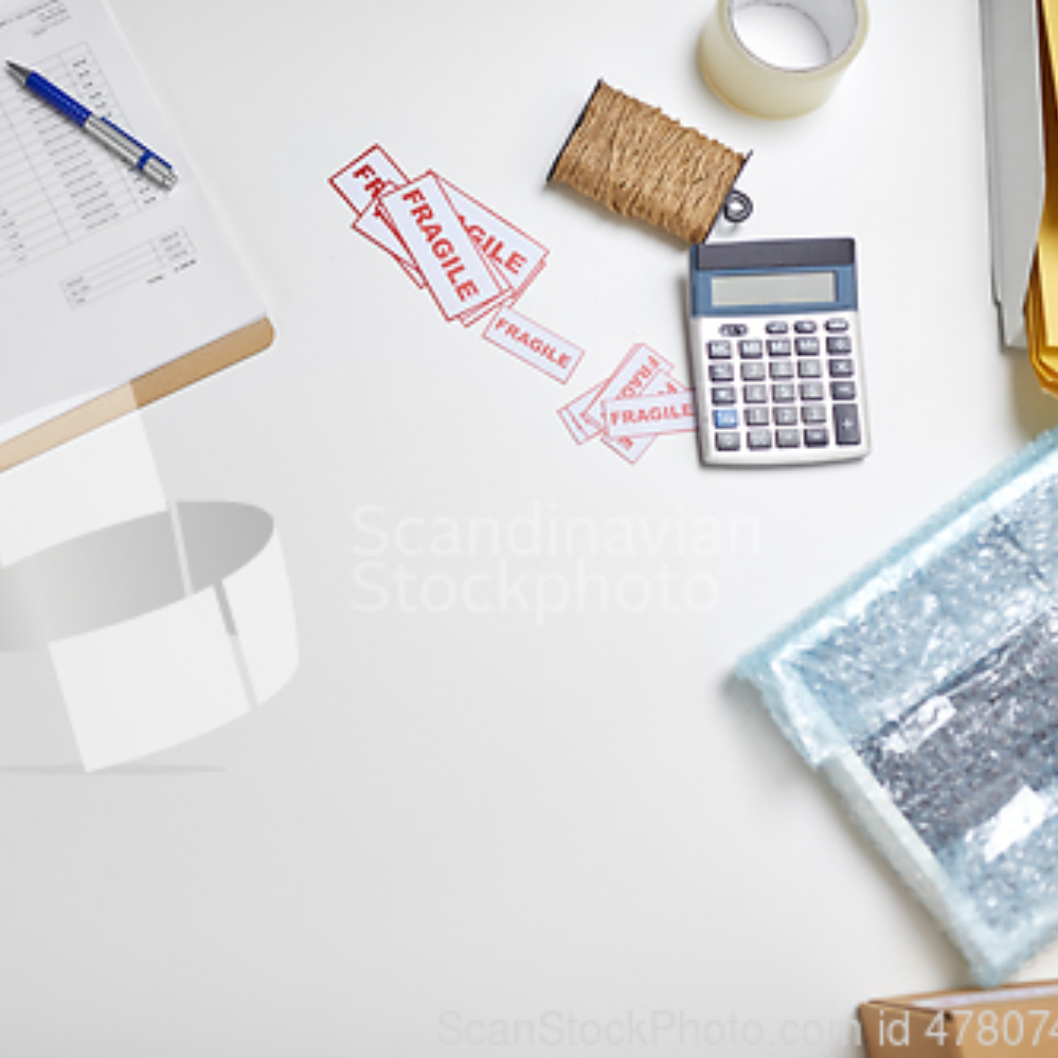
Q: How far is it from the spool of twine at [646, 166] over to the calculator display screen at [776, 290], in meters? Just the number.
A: 0.110
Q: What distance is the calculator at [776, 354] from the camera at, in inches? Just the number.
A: 36.8
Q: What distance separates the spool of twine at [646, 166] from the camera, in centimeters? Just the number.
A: 94.5
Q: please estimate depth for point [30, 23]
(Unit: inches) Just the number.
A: 39.1
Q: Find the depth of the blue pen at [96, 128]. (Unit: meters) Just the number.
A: 0.974
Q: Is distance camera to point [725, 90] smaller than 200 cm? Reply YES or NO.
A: YES
